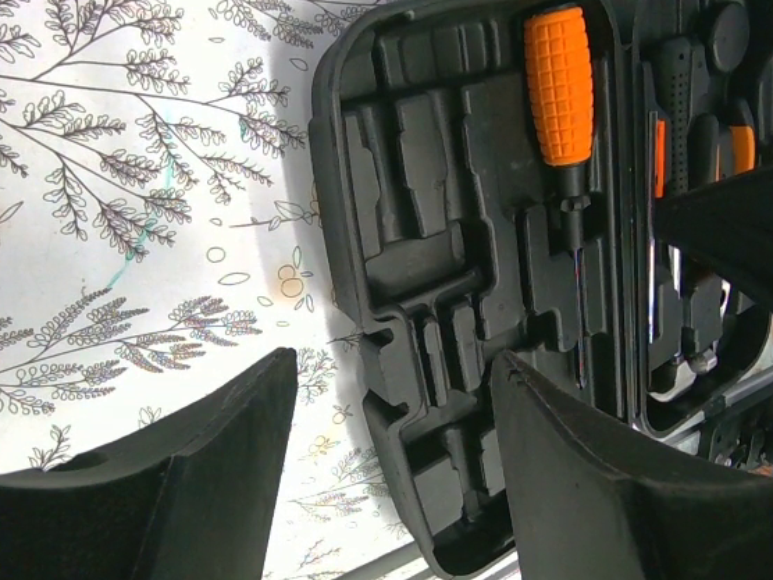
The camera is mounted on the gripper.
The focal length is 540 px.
Query: For alignment with the orange-handled screwdriver at [558, 52], what lateral step should the arm take?
Result: 6.6cm right.
Query: sideways move needed to align with the tool case at [452, 267]?
Result: 2.5cm right.
Query: how far in front of the tool tip is the tool case at [452, 267], along the approach
Result: 7.9cm.
Query: Can you tell how far the orange-handled screwdriver at [558, 52] is from the camera?
Result: 21.7cm.
